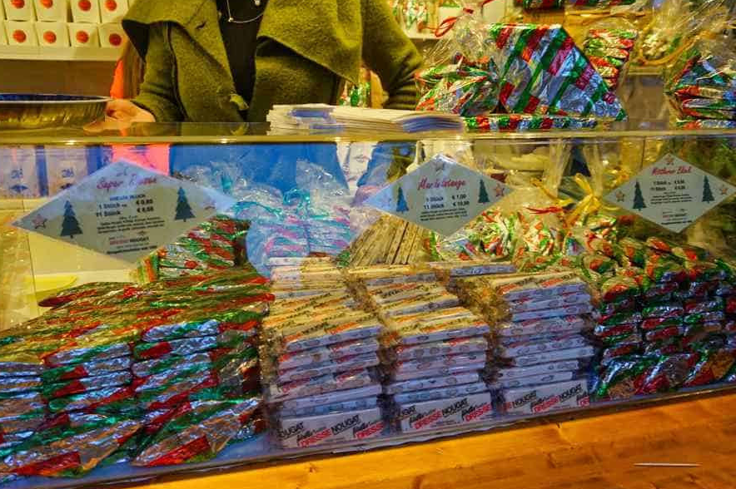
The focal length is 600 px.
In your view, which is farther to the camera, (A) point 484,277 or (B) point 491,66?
(B) point 491,66

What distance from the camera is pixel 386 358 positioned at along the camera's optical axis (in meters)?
0.88

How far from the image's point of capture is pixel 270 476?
0.77 m

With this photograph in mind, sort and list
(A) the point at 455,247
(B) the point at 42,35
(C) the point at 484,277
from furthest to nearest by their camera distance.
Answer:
(B) the point at 42,35
(A) the point at 455,247
(C) the point at 484,277

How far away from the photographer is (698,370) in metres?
1.03

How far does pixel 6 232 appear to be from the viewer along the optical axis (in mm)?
927

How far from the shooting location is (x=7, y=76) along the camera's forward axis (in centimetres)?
325

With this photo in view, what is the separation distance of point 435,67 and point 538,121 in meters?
0.30

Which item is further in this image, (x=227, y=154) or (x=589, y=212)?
(x=589, y=212)

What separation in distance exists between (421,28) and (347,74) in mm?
1875

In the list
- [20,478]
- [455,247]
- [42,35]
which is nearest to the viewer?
[20,478]

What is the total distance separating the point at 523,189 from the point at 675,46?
0.50 m

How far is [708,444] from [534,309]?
0.30 m

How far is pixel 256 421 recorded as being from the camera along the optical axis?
0.84 metres

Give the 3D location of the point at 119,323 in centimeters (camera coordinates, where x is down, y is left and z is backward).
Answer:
(11, 34, -81)

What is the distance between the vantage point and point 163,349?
31.2 inches

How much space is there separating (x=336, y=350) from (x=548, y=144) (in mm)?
564

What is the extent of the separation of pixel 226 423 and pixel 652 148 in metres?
0.91

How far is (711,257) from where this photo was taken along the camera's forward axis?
44.0 inches

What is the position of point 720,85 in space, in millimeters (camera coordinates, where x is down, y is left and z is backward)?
(-331, -731, -1253)

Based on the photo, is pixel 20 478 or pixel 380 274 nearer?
pixel 20 478

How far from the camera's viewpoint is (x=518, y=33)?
1315mm

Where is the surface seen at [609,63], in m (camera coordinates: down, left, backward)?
(-0.42, -0.56, -1.39)
